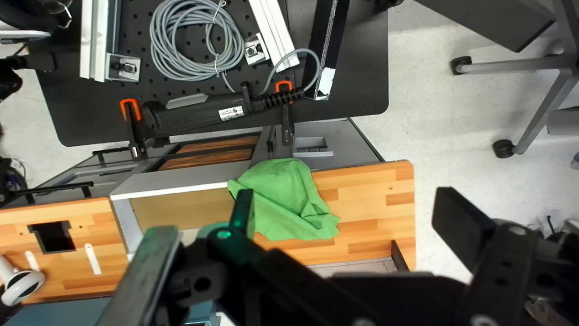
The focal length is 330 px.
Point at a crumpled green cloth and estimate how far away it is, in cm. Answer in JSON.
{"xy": [283, 195], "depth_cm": 74.7}
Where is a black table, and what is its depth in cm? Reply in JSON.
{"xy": [358, 91], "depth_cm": 56.5}
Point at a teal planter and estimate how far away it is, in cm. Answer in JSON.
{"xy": [63, 313], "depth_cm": 83.6}
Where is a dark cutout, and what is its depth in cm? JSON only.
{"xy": [53, 242], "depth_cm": 88.6}
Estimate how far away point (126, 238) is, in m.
0.888
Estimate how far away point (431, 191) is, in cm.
136.8
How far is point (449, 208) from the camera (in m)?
0.146
